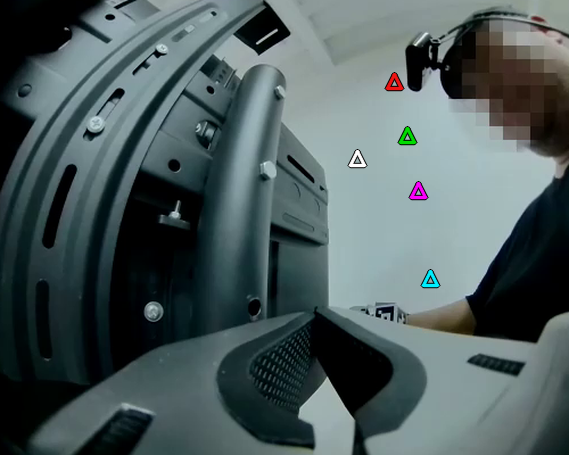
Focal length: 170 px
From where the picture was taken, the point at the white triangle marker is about 82 cm away.
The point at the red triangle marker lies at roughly 71 cm from the camera.
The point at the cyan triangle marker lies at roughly 55 cm from the camera.
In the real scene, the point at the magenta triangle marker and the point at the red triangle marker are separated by 74 cm, point to point.
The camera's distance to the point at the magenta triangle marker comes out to 62 cm.
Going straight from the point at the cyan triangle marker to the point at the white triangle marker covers 69 cm.
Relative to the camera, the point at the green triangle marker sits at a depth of 66 cm.
